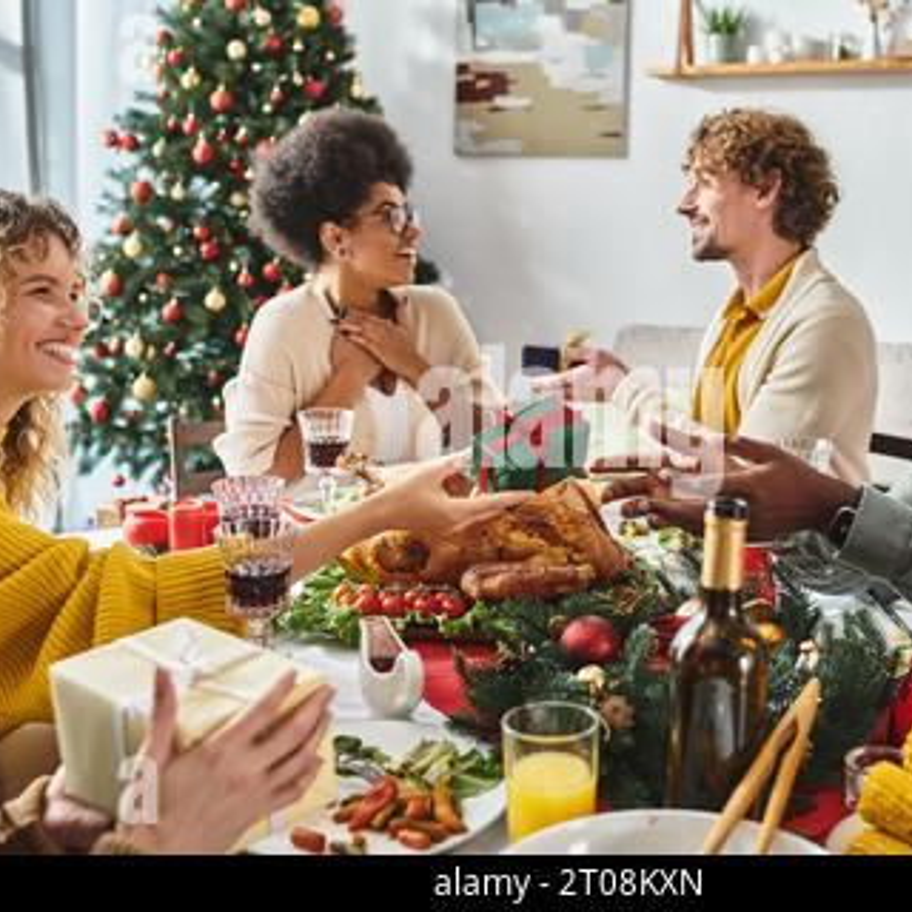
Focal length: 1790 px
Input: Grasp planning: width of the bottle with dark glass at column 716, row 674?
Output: Just about 0.08 m.
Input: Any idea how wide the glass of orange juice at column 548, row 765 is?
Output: Looks like 0.08 m.
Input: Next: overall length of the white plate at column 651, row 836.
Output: It measures roughly 0.26 m.
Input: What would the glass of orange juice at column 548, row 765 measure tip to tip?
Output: Maybe 0.11 m.
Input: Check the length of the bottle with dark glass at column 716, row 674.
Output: My estimate is 0.27 m.
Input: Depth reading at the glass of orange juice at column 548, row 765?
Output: Roughly 1.60 m from the viewpoint.
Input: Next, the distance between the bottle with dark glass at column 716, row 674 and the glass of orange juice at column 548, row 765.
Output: I'd say 0.17 m.
